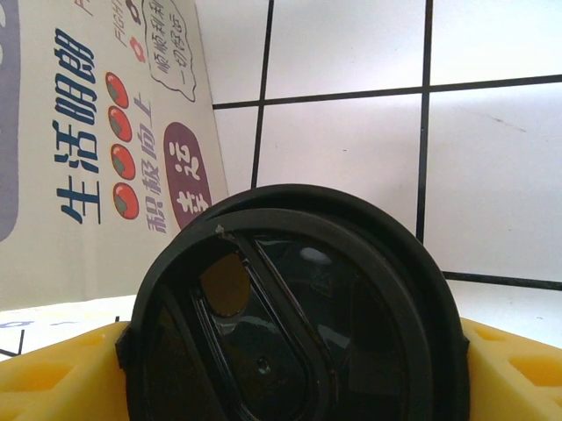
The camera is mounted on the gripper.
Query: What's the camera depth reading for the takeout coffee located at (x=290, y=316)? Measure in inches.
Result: The distance between the camera and the takeout coffee located at (x=290, y=316) comes out to 3.1 inches.
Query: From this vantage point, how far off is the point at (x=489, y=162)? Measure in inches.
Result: The distance between the lens and the point at (x=489, y=162) is 6.8 inches.
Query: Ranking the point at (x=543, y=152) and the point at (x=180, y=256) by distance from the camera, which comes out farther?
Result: Of the point at (x=543, y=152) and the point at (x=180, y=256), the one with the larger depth is the point at (x=543, y=152).
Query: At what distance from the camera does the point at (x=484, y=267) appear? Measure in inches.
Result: The point at (x=484, y=267) appears at a camera distance of 6.7 inches.
